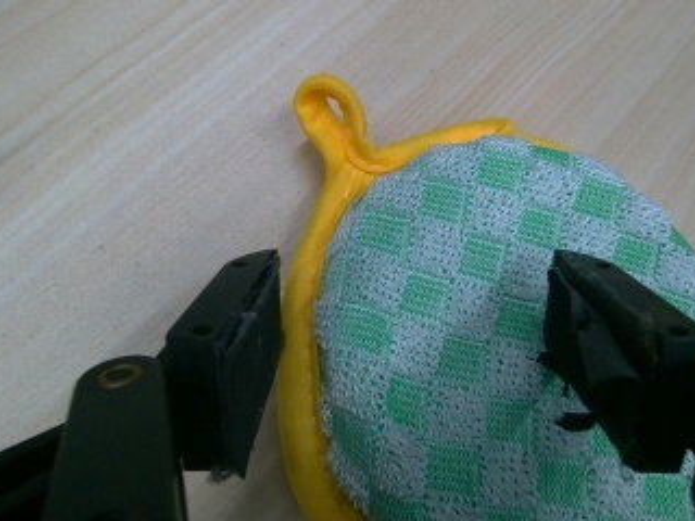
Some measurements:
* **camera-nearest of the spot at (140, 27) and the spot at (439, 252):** the spot at (439, 252)
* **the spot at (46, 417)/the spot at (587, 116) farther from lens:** the spot at (587, 116)
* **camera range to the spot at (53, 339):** 0.120 meters
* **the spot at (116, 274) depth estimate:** 0.125 meters
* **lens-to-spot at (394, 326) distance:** 0.099 meters
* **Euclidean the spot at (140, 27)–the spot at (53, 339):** 0.092 meters
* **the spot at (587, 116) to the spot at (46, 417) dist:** 0.177 meters
